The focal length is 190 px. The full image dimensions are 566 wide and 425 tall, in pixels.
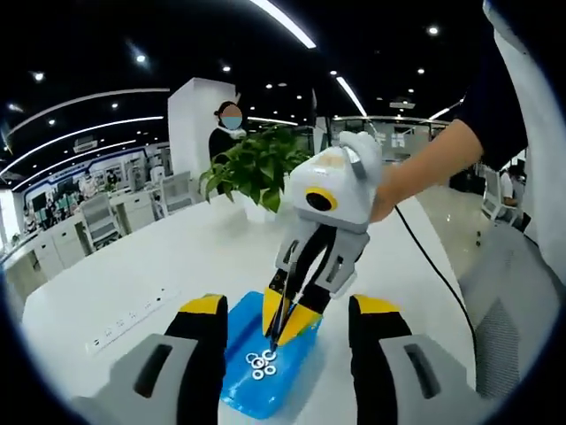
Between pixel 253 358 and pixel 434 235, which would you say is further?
pixel 434 235

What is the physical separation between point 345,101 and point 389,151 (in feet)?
6.727

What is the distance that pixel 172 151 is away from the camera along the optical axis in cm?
303.6

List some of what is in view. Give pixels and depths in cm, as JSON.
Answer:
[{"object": "washers", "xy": [261, 363], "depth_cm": 18.8}]

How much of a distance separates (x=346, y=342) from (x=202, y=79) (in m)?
3.747

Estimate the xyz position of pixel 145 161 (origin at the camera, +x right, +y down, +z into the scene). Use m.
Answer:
(-4.174, -1.516, 4.206)

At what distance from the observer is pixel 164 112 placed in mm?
3461

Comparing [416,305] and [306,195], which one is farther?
[416,305]

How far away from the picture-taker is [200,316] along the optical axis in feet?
0.244

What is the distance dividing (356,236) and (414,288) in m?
0.251

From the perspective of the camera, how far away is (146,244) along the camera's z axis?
1.807 feet

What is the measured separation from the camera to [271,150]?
1.850ft

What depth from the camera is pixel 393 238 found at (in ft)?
1.539

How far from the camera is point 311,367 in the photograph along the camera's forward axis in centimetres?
18.2

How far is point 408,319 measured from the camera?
0.723ft

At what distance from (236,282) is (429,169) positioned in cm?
39.7

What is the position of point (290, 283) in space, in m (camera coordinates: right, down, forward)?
(0.004, 0.066, 0.167)

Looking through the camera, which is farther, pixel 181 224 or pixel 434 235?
pixel 181 224
